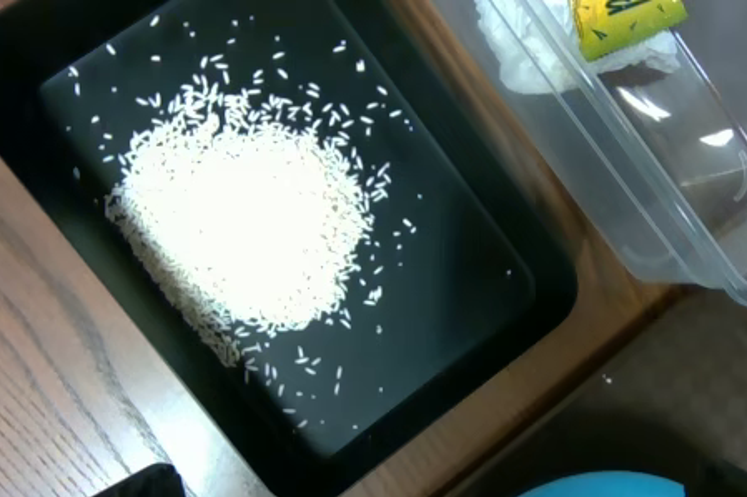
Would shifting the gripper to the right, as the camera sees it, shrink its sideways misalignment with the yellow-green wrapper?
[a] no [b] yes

[b]

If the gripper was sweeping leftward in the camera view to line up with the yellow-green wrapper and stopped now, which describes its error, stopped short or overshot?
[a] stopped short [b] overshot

[b]

